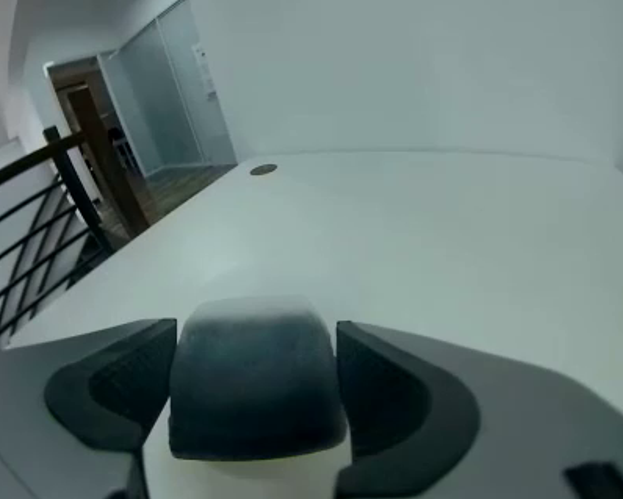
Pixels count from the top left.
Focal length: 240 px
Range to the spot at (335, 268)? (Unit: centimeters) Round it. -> I'd estimate 24 centimeters.
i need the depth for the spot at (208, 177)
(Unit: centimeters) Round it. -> The camera is 318 centimeters from the spot at (208, 177).
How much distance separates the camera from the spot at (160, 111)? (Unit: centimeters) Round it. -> Approximately 322 centimeters.
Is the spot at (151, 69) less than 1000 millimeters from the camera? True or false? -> False.
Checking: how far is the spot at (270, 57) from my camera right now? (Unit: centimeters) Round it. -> Looks like 41 centimeters.
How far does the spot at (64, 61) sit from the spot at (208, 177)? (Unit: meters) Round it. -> The distance is about 3.54 meters.
